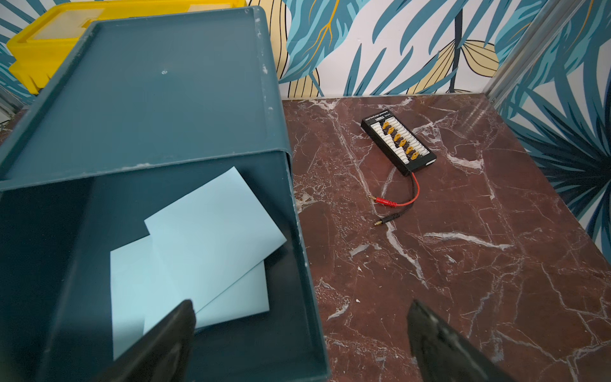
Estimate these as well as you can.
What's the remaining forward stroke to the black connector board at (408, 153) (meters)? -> 0.329
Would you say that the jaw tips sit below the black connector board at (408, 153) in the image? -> yes
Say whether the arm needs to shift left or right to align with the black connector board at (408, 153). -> right
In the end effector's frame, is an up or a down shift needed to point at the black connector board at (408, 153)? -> down
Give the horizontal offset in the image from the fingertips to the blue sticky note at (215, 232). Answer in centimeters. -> left by 6.7
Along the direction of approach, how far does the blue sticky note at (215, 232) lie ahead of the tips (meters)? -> 0.072
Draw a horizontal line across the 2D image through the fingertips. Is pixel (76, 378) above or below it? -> below
